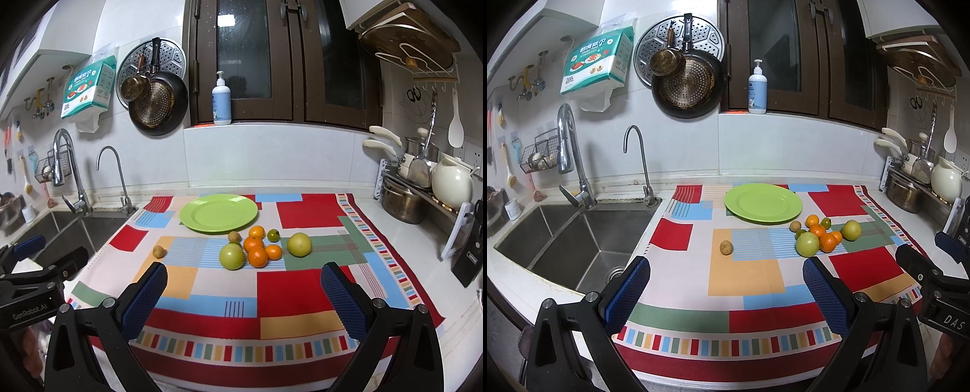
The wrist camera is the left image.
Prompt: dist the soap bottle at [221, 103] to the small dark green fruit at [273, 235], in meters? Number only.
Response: 0.428

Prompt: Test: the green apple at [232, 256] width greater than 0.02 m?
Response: Yes

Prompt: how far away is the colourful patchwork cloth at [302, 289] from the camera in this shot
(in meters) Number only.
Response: 0.285

